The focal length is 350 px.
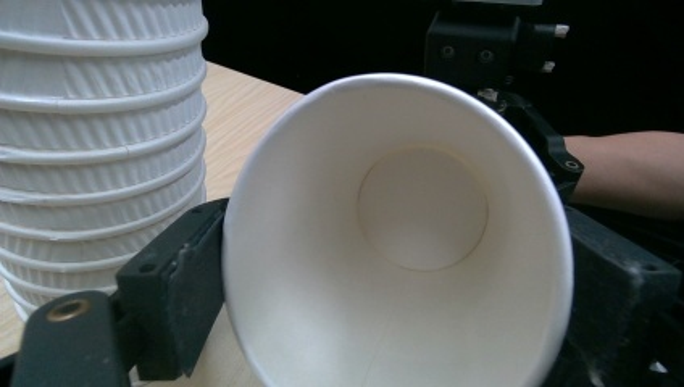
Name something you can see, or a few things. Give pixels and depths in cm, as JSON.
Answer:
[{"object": "cup", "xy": [399, 242], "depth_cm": 10.8}]

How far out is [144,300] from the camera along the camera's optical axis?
6.1 cm

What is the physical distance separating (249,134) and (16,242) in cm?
30.2

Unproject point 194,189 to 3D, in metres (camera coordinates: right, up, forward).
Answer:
(-0.060, 0.002, 0.141)

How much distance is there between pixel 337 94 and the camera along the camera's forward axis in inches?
2.74

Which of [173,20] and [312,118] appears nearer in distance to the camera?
[312,118]

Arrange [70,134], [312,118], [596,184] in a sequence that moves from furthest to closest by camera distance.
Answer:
[596,184]
[70,134]
[312,118]

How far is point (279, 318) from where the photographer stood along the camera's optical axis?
0.274ft

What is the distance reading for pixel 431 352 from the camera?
0.269ft

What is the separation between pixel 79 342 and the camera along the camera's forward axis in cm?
5.2

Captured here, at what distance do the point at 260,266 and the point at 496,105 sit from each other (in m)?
0.15

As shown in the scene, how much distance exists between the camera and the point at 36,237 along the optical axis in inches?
4.33

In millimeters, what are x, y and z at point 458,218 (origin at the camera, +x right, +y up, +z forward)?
(33, -7, 100)

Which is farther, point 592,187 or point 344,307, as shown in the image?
point 592,187

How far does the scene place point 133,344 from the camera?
6.0 centimetres

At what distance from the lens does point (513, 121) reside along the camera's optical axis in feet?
0.60

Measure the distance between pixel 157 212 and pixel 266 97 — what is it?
0.40m

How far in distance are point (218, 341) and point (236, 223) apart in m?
0.16
